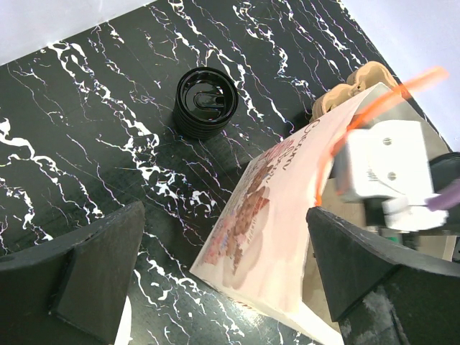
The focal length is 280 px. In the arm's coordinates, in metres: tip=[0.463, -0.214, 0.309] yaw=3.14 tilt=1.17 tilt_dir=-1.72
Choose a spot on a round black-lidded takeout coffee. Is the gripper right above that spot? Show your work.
Round black-lidded takeout coffee: at (206, 95)
Going straight down, the gripper lands at: (163, 238)
Gap right in the picture ~ 0.040 m
Gap up in the picture ~ 0.207 m
Picture right, in the arm's axes = (cos(yaw), sin(yaw)) = (cos(3.14), sin(3.14)) = (-1.000, 0.002)
Picture up, in the arm's axes = (-sin(yaw), cos(yaw)) = (-0.002, -1.000)
Move = gap right * picture right + gap up * picture up = 0.040 * (-1.000, 0.002) + 0.207 * (-0.002, -1.000) = (-0.040, -0.207) m
Target = tip + move = (0.463, -0.214) + (-0.040, -0.207) = (0.423, -0.421) m
Length of the move = sqrt((-0.040)**2 + (-0.207)**2) = 0.211 m
Lined up (within 0.02 m)? 0.211 >= 0.02, so no
